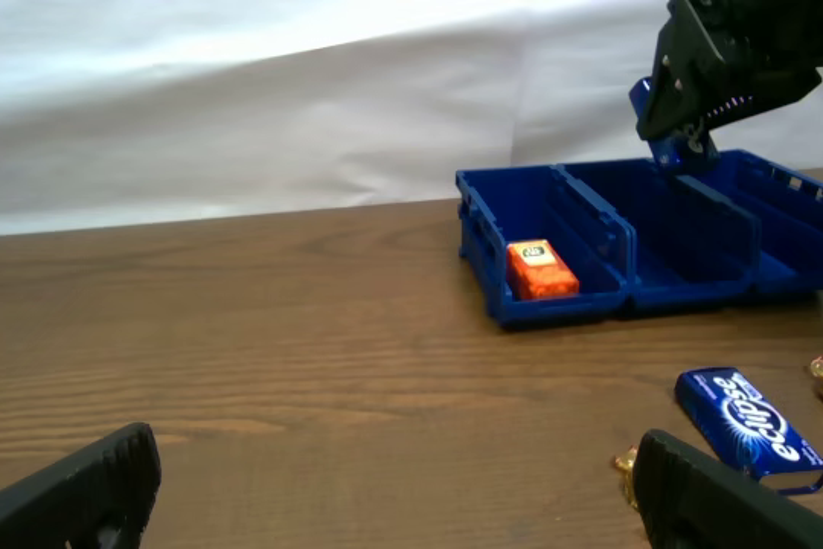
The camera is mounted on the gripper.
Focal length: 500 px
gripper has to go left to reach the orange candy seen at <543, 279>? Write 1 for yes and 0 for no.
0
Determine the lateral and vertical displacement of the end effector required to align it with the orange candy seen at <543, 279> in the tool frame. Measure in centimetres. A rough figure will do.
Right 10 centimetres, down 10 centimetres
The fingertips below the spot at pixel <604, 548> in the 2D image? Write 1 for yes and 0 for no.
0
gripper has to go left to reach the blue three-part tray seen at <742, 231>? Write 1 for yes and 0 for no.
0
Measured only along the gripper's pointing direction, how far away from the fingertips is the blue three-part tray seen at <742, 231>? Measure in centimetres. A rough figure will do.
About 30 centimetres
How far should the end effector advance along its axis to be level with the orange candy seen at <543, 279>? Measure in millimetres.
About 276 millimetres
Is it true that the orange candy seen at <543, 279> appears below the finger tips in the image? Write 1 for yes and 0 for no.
0
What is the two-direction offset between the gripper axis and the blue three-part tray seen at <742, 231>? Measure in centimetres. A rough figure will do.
Right 25 centimetres, down 6 centimetres
